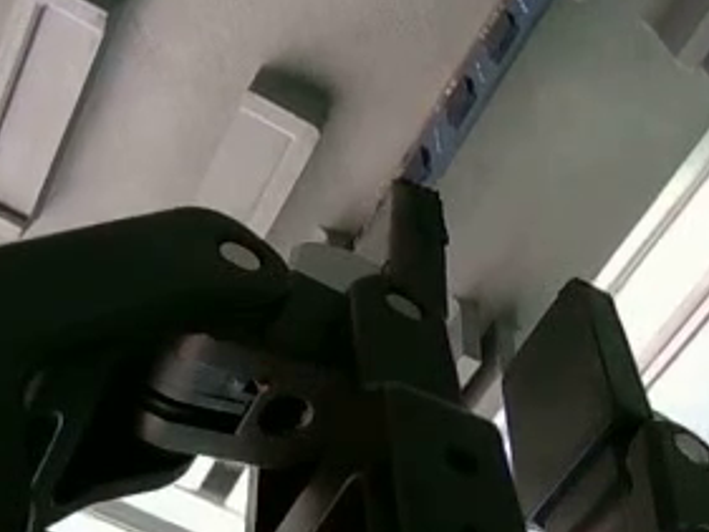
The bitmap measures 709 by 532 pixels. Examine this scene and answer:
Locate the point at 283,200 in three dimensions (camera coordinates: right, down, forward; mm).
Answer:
(-15, -14, 221)

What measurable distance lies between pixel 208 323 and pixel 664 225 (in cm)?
15.6

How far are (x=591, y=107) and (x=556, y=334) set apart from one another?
0.255 feet

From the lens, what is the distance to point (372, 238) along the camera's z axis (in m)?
0.224

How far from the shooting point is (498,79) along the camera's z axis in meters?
0.196

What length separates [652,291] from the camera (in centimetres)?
24.2

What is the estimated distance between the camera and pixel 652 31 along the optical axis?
207 mm

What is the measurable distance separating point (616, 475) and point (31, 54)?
0.149 meters

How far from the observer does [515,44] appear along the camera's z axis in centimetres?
19.1

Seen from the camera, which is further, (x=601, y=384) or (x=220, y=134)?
(x=220, y=134)

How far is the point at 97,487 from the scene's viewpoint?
4.12 inches

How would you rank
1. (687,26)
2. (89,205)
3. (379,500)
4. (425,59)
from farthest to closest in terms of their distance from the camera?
(89,205) > (425,59) > (687,26) > (379,500)

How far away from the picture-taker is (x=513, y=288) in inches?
9.32

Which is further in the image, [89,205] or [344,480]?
[89,205]

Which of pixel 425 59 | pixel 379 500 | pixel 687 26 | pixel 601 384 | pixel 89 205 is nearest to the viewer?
pixel 379 500

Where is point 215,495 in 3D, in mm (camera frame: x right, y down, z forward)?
(-39, 66, 284)

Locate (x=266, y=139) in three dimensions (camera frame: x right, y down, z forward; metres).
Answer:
(-0.018, -0.026, 0.215)

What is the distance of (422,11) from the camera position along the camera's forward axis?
0.687 feet

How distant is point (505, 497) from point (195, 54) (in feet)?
0.495

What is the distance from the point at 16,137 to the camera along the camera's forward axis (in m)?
0.221

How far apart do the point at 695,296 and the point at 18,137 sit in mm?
160

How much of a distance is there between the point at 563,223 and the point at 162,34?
0.096 m
